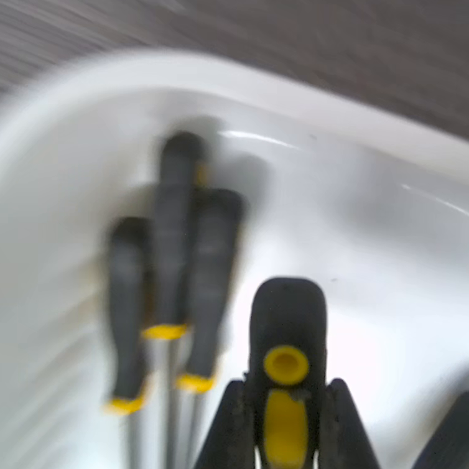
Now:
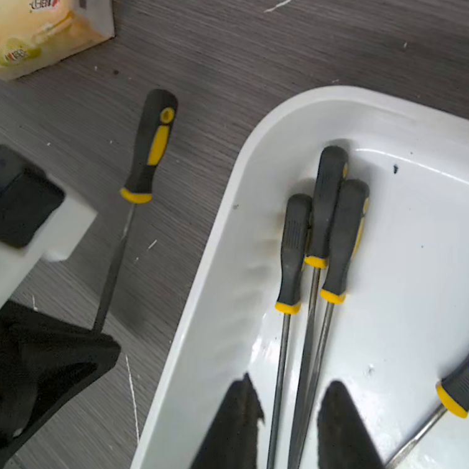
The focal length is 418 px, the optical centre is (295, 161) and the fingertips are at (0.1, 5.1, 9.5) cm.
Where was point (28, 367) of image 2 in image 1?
out of view
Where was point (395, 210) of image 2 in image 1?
[293, 228]
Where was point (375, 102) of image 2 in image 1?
[239, 93]
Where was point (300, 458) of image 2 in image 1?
out of view
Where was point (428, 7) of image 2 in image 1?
out of view
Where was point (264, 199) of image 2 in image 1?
[59, 235]
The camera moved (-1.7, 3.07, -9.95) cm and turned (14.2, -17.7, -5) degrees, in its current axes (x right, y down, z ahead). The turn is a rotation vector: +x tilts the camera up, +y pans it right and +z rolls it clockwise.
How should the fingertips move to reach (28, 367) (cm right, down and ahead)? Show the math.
In image 1: out of view, so can't triangulate
Estimated depth ≈ 19.5 cm
Right of the camera ≈ -12.4 cm
Down from the camera ≈ 9.0 cm
Offset = (right, down, depth) - fingertips = (-12.4, 9.0, 19.5) - (0.1, 5.1, 9.5) = (-12.5, 3.9, 10.0) cm
Between the fingers? no
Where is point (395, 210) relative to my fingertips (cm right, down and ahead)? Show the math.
In image 1: (293, 228)
Lens distortion: small
With the camera's turn undone = (293, 228) rotated by (-14.2, 17.7, 5) degrees = (420, 354)
Parallax in y = 354 - 210 = 144 px
Pixels from centre = 354 - 161 = 193 px
Depth = (focal length · move down - pixels from centre · move ahead) / parallax = (418 · 3.07 - 193 · (-9.95)) / 144 = (1283.26 - (-1920.35)) / 144 = 3203.61 / 144 = 22.2 cm
Right of the camera ≈ 5.3 cm
Down from the camera ≈ 2.4 cm
Offset = (right, down, depth) - fingertips = (5.3, 2.4, 22.2) - (0.1, 5.1, 9.5) = (5.2, -2.7, 12.7) cm
Between the fingers? no
